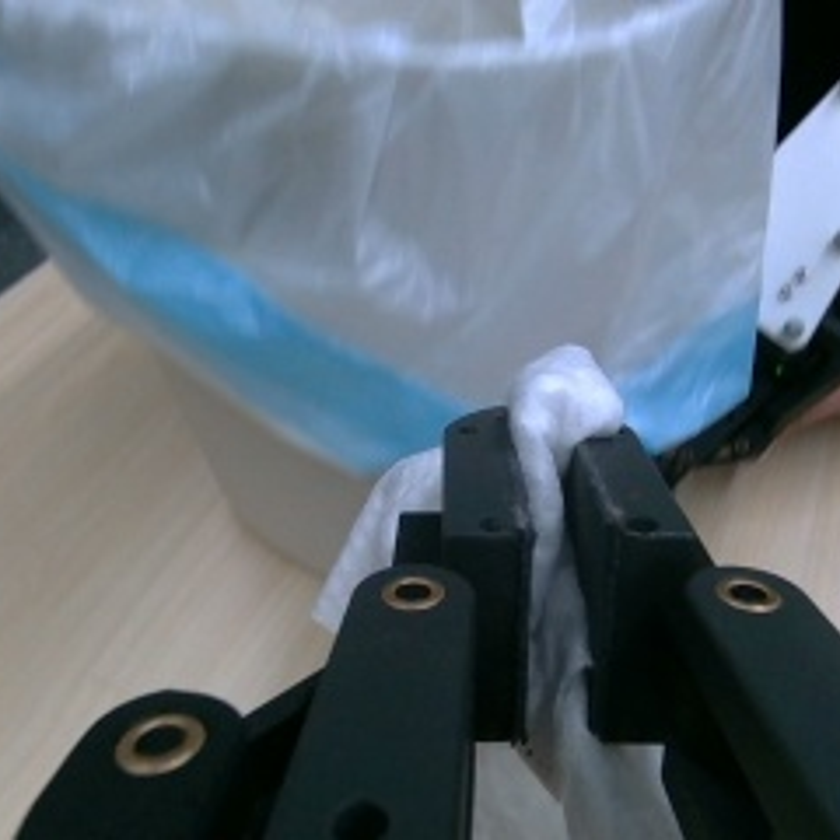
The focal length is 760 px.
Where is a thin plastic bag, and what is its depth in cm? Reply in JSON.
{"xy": [379, 194], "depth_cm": 15.1}
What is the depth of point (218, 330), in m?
0.178
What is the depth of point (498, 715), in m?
0.083
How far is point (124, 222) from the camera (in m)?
0.180
